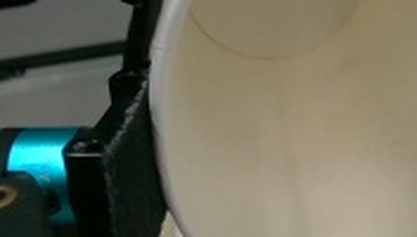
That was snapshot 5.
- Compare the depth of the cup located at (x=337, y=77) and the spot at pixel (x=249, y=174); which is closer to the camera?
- the spot at pixel (x=249, y=174)
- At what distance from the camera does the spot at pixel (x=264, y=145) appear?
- 12.5 centimetres
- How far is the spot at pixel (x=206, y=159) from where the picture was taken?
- 10.5 centimetres
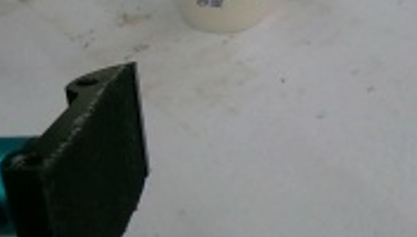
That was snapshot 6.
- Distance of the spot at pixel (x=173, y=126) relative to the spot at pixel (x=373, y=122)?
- 9.3 centimetres
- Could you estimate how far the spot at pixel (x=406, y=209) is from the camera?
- 19.7 centimetres
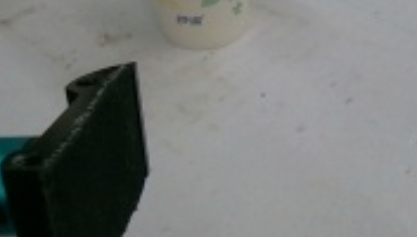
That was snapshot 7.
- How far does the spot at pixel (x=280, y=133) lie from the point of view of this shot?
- 24.5 centimetres
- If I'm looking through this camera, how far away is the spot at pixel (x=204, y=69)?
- 28.8 centimetres
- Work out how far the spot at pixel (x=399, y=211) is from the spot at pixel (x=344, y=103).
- 7.0 centimetres
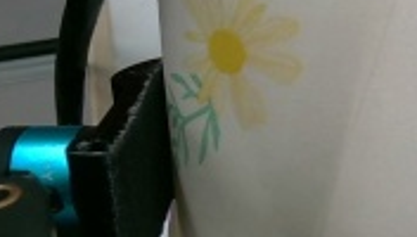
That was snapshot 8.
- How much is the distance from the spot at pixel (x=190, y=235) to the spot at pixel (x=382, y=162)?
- 4.0 centimetres
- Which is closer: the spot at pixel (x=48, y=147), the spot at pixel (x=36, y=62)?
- the spot at pixel (x=48, y=147)
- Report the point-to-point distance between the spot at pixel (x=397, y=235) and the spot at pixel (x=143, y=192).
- 4.2 centimetres
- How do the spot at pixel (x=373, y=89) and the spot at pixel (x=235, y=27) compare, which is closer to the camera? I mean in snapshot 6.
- the spot at pixel (x=373, y=89)
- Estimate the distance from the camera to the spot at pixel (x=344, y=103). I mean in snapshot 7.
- 25.6 centimetres
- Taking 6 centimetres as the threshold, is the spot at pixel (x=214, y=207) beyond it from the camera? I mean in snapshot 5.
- yep
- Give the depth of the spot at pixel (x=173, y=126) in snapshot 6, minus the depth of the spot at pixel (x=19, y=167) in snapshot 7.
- 16.9 centimetres
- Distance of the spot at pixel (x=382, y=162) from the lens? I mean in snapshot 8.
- 7.6 centimetres
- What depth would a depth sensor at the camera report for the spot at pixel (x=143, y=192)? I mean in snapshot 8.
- 8.8 centimetres
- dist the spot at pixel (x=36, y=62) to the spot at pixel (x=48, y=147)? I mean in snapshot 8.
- 164.4 centimetres
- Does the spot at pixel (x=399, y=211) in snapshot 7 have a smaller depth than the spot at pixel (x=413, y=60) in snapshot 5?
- nope
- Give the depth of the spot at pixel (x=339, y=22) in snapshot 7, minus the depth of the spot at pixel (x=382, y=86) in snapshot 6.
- 5.9 centimetres
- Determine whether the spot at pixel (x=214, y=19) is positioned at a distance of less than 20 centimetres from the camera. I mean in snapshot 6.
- nope
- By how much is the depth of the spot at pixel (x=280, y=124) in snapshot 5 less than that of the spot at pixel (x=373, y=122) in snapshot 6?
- 10.1 centimetres
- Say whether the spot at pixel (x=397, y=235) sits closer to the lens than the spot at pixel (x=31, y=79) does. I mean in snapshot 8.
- yep
